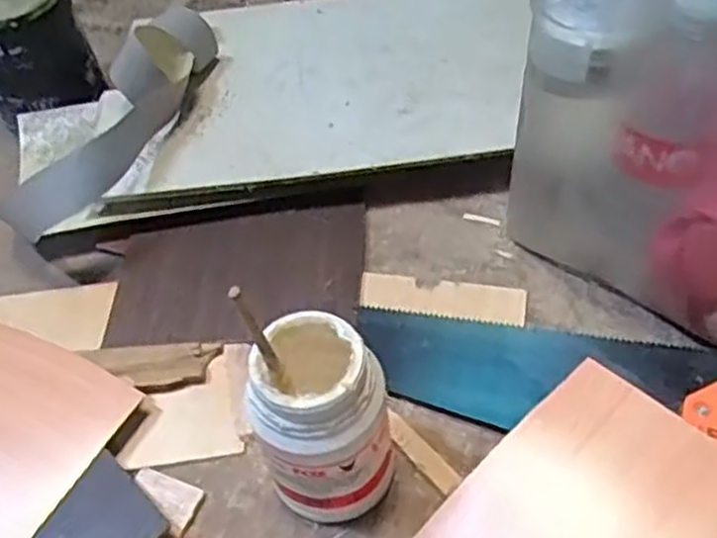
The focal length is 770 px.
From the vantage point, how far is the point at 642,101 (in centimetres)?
45.6

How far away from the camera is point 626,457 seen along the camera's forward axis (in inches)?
19.04

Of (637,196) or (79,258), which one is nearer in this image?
(637,196)

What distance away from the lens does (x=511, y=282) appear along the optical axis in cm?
59.3

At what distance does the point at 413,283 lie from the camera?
23.51 inches

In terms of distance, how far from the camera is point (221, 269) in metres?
0.614

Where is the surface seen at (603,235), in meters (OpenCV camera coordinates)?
(0.168, -0.023, 0.529)

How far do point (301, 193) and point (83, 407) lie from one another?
24.1 cm

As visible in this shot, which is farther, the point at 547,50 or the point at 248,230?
the point at 248,230

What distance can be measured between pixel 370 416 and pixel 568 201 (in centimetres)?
21.9

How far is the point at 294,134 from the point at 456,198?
14.8 centimetres

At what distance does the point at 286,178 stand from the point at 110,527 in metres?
0.295

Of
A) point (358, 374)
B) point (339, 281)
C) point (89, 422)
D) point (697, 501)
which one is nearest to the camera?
point (358, 374)

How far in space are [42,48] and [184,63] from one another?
0.418 feet

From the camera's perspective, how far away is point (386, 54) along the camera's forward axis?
2.337ft

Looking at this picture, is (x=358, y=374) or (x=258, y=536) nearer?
(x=358, y=374)

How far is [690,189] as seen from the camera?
46.7 centimetres

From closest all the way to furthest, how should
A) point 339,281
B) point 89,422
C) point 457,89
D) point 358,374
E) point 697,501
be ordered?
point 358,374, point 697,501, point 89,422, point 339,281, point 457,89

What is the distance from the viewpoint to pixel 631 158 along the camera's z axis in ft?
1.581

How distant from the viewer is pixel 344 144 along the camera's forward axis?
2.107ft

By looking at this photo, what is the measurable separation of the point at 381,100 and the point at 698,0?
30.9 centimetres

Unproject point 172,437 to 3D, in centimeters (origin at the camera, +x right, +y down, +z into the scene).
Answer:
(-12.8, 11.6, 52.9)

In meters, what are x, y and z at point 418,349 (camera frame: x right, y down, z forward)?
(0.043, 0.058, 0.556)
